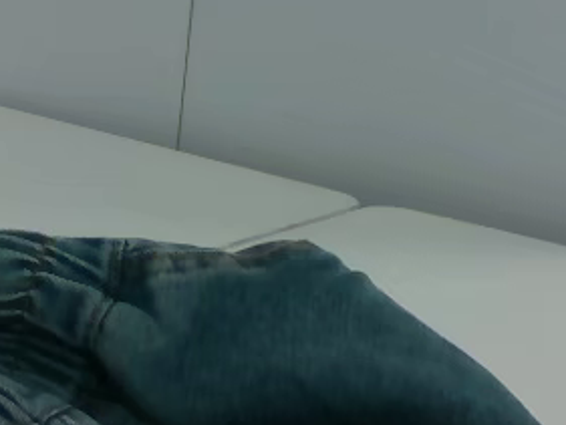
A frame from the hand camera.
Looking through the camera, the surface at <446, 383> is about 0.374 meters away.
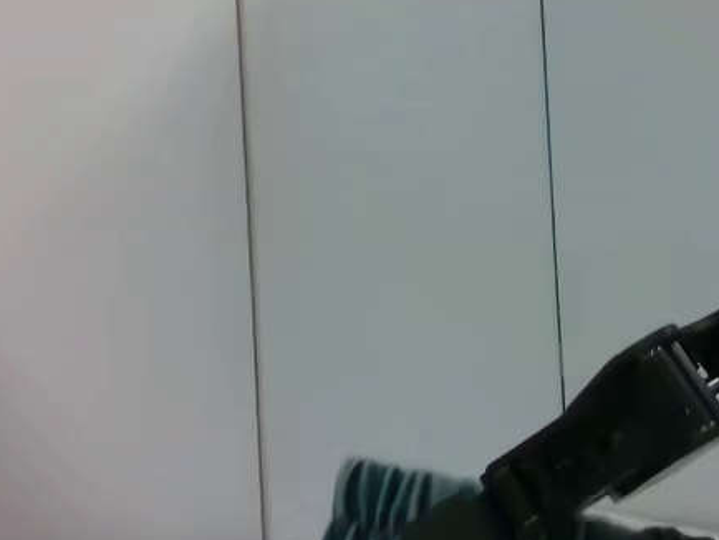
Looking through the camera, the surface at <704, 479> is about 1.035 meters away.
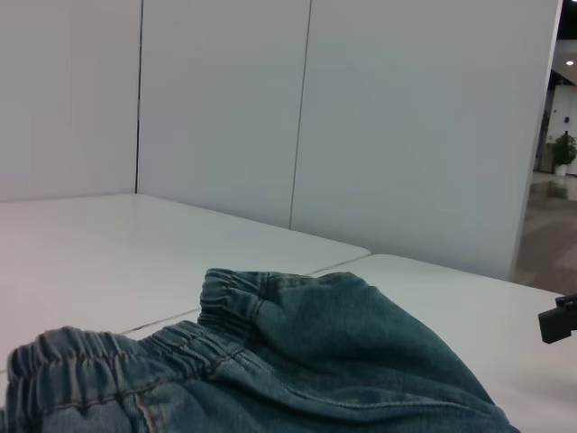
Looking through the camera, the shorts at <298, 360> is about 0.354 meters away.
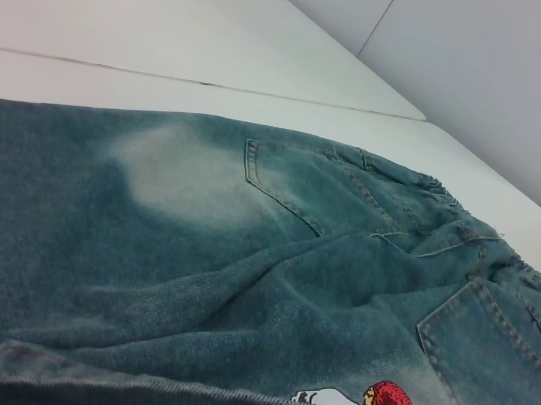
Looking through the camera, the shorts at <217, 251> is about 0.354 meters away.
